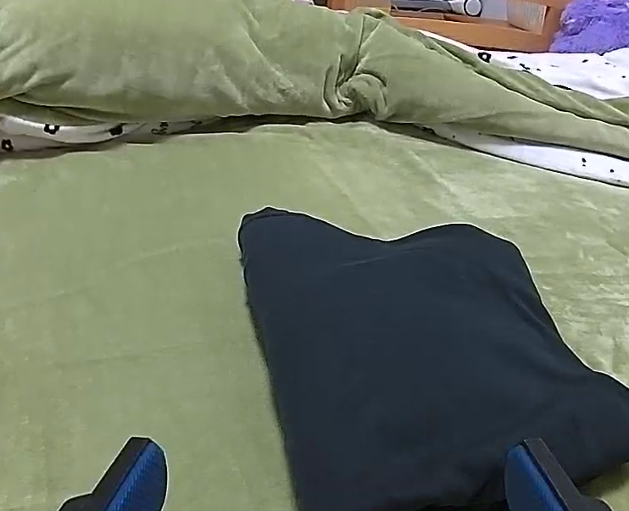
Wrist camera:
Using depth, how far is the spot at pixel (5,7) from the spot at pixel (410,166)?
0.697 metres
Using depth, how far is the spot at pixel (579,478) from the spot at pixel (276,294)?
0.279 metres
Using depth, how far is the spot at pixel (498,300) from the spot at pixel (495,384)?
0.098 metres
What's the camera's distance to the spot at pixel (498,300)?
0.410 metres
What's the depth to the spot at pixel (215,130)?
0.822 metres
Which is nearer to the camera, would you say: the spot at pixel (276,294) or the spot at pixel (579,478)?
The spot at pixel (579,478)
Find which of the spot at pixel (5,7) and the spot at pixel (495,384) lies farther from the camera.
The spot at pixel (5,7)
